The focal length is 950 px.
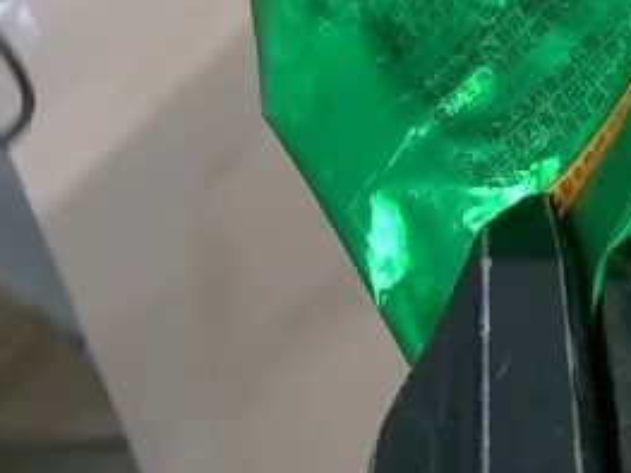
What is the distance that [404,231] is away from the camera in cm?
11.3

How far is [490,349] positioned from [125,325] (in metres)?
0.305

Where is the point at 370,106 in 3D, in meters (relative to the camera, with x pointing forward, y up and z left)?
(0.123, 0.017, -0.007)

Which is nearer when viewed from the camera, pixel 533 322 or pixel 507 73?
pixel 533 322

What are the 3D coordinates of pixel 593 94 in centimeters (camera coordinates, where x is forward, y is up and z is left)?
(9.5, 1.5, -2.9)

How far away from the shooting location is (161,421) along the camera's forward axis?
0.321 m

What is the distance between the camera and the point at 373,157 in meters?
0.120

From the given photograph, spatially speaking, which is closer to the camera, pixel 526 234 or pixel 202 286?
pixel 526 234

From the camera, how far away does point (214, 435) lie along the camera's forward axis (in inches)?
11.95

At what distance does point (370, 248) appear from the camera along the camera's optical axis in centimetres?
11.6

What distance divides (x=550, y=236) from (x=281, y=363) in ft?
0.748

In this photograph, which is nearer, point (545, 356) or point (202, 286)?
point (545, 356)

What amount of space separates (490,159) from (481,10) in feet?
0.071

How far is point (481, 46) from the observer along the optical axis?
0.113 meters

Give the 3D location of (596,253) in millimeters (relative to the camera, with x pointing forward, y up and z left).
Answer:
(79, -2, -24)

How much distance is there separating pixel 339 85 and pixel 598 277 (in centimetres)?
6.0

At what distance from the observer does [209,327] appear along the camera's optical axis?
333 millimetres

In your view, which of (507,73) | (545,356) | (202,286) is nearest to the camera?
(545,356)

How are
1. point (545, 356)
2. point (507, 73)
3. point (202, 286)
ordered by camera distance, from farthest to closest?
point (202, 286) > point (507, 73) > point (545, 356)

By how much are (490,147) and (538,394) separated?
4.8cm

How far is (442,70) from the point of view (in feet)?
0.382

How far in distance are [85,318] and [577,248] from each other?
0.315 metres

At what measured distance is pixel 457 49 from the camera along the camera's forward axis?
11.6 centimetres
